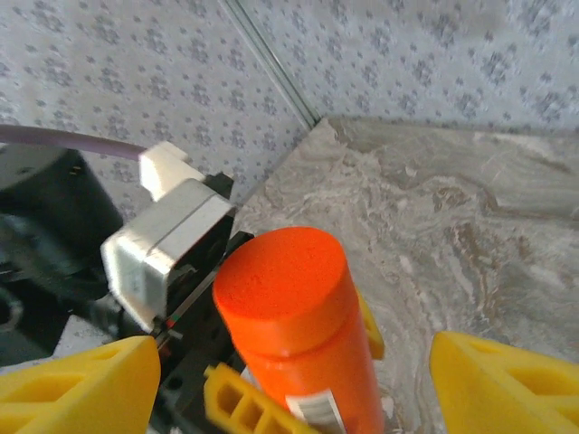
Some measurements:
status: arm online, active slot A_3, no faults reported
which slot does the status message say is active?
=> the active slot is A_3.
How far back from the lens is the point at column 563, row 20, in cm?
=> 38.2 centimetres
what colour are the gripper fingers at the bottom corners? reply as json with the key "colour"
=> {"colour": "yellow"}
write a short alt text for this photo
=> a robot gripper near a capped container, with a marbled surface and a patterned wall behind.
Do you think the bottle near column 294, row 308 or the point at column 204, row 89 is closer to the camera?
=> the bottle near column 294, row 308
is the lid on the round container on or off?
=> it's on
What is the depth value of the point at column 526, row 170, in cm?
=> 46.6 centimetres
